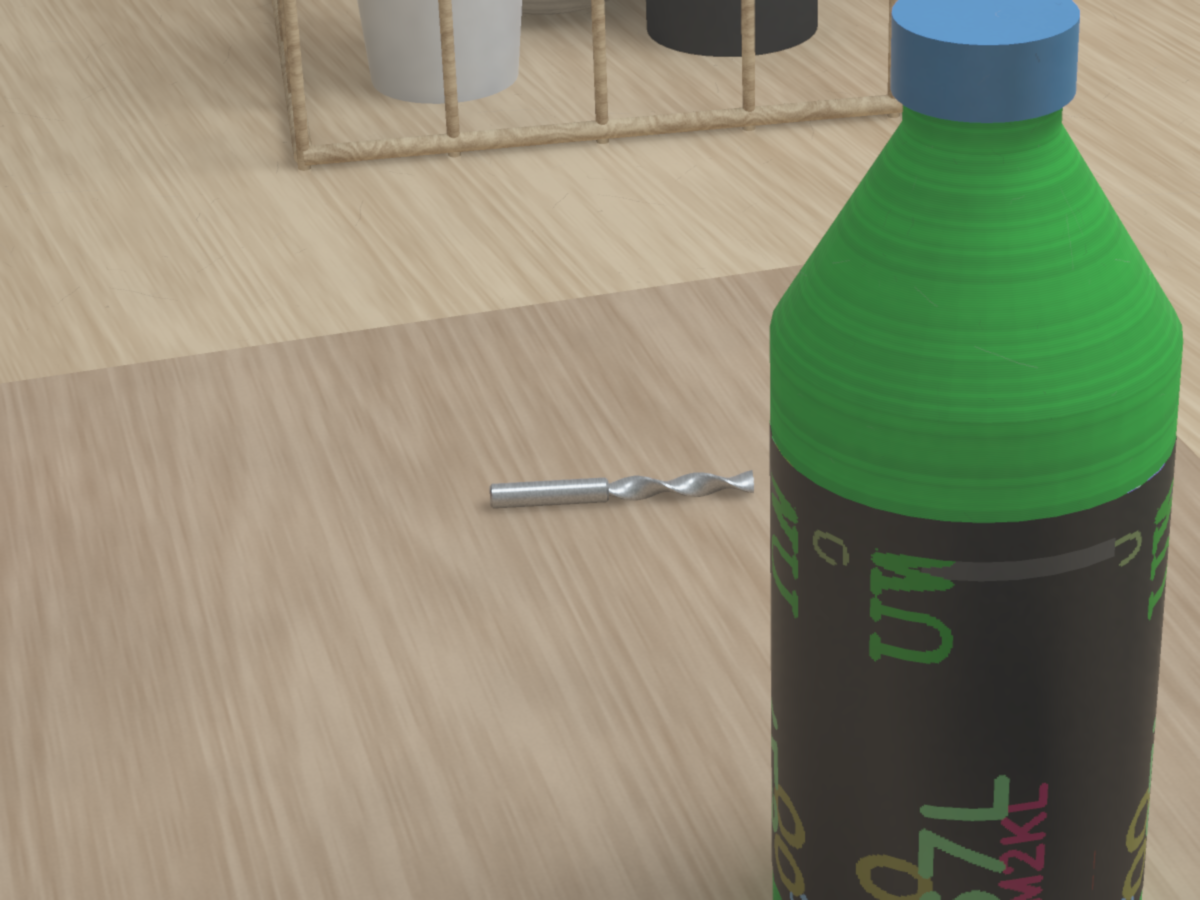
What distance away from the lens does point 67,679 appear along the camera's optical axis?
623 mm

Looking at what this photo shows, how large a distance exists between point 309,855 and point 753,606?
0.130m

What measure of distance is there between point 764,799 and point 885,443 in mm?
144

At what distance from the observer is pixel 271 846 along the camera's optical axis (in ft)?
1.856

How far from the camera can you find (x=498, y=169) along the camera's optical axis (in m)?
0.871

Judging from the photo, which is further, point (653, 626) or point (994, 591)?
point (653, 626)

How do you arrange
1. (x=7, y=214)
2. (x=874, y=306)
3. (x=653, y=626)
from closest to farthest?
(x=874, y=306) → (x=653, y=626) → (x=7, y=214)

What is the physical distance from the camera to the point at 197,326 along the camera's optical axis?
779mm

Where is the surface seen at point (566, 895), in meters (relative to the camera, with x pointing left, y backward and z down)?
(0.007, -0.548, 0.088)

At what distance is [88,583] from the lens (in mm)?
659

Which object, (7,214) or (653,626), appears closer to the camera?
(653,626)

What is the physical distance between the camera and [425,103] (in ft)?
3.023

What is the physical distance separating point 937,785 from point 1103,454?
2.64 inches

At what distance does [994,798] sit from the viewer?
1.570ft

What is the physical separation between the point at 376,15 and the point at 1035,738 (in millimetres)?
501

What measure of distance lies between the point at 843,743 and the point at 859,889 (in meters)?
0.030

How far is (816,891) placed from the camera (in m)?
0.506

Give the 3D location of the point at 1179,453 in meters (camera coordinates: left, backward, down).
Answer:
(-0.145, -0.696, 0.001)

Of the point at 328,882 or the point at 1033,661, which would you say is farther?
the point at 328,882

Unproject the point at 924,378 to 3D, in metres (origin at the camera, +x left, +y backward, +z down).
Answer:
(-0.052, -0.446, -0.011)

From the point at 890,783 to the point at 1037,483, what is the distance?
6.5 centimetres

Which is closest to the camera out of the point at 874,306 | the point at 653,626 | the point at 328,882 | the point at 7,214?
the point at 874,306

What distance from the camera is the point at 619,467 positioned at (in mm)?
699
